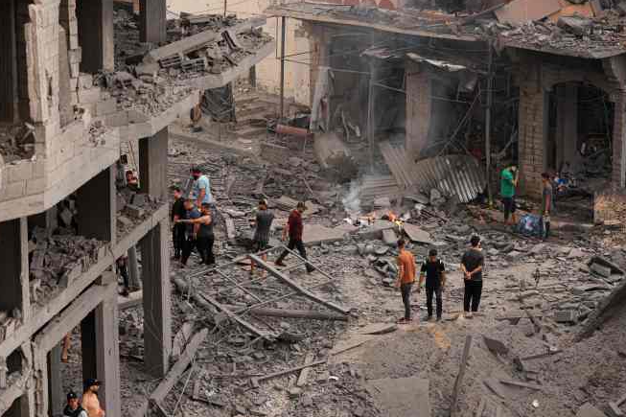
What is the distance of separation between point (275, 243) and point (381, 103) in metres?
10.9

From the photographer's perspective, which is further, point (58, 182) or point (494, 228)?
point (494, 228)

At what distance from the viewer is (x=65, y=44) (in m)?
19.0

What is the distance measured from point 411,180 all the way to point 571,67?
4960mm

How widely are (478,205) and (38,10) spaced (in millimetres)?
20442

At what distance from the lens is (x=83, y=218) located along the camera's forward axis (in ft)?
68.7

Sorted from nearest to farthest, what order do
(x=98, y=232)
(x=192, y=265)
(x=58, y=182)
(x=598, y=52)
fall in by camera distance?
(x=58, y=182)
(x=98, y=232)
(x=192, y=265)
(x=598, y=52)

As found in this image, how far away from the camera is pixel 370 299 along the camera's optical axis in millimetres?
27226

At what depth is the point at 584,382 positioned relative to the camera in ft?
76.3

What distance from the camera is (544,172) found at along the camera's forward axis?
35866 millimetres

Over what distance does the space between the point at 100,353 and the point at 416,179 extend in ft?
56.9

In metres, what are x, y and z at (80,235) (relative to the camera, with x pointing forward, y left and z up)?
(20.85, 3.26, -0.38)

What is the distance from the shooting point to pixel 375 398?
22906 millimetres

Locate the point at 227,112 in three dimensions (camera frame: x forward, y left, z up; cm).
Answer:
(4345, 249, 280)

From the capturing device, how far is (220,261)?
28290mm

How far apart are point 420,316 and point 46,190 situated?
10283mm

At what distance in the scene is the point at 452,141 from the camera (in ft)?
125

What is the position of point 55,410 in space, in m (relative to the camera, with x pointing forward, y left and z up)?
(22.14, 3.83, -3.00)

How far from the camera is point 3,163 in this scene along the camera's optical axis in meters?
16.5

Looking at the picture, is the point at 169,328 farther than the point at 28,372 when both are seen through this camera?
Yes

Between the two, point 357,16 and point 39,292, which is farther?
point 357,16

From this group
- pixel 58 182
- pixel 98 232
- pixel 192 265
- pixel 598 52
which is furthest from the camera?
pixel 598 52

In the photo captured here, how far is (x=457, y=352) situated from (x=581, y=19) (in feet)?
45.9
